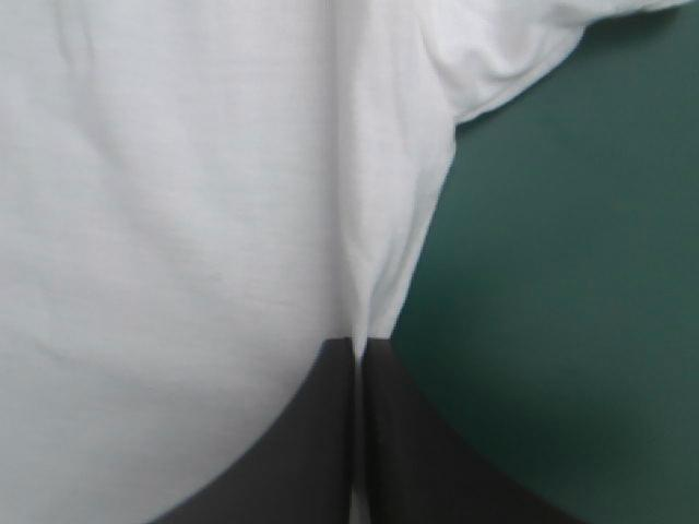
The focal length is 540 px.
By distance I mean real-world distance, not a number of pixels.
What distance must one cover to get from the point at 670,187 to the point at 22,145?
6.64 inches

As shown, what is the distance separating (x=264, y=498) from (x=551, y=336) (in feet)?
0.307

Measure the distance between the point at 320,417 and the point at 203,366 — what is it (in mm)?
66

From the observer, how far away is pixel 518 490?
0.216ft

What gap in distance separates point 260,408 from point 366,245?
0.167 feet

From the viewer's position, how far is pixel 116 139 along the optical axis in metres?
0.145

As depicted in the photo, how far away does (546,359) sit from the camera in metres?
0.135

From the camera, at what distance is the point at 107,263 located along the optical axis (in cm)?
14.5

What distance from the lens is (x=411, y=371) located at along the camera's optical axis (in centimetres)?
13.8

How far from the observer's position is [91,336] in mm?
145

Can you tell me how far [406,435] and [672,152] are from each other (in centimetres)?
10.2

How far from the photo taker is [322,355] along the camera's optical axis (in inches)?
4.25

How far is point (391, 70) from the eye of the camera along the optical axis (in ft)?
0.423

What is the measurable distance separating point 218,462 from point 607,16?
0.481 feet

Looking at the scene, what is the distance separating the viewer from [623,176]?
0.443ft

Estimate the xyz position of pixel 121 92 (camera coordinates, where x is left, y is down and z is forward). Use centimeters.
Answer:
(6.0, -3.9, 14.5)

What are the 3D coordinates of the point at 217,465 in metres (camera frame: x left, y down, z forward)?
(0.034, 0.059, 0.140)

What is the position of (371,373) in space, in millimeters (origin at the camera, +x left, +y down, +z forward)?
(-4, 26, 101)
